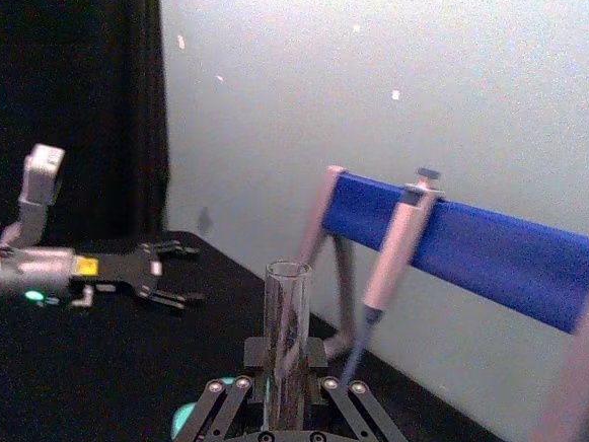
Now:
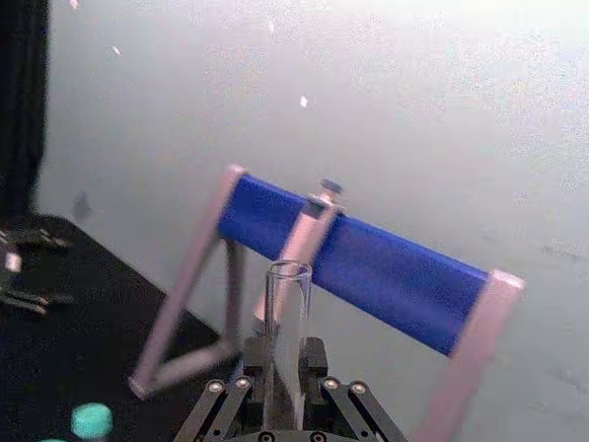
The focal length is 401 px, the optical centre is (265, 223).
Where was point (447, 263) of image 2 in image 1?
[559, 236]
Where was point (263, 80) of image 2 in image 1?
[353, 81]
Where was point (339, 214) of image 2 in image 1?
[438, 199]
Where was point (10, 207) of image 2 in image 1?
[147, 226]
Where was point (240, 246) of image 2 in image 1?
[346, 240]
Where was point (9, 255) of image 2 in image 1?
[153, 263]
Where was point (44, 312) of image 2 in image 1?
[182, 307]
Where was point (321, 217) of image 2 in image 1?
[420, 204]
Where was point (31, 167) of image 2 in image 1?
[161, 191]
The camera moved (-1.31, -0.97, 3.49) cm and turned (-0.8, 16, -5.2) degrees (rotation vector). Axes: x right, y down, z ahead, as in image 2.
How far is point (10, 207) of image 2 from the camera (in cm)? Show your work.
In image 1: (147, 226)
Lens distortion: small
Without the rotation = (147, 226) rotated by (0.8, -16, 5.2) degrees = (11, 203)
Disparity in y = 203 - 207 = -4 px, too small to triangulate
Depth ≈ 94.0 cm
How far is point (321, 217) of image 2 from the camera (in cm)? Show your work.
In image 1: (420, 204)
Lens distortion: small
Without the rotation = (420, 204) rotated by (0.8, -16, 5.2) degrees = (302, 208)
Disparity in x = 302 - 321 = -19 px
Pixels from centre = 302 - 265 = 37 px
Depth = (focal length * move right - pixels from centre * move ahead) / disparity = (401 * (-1.31) - 37 * 3.49) / (-19) = (-525.31 - 129.13) / (-19) = -654.44 / (-19) = 34.4 cm
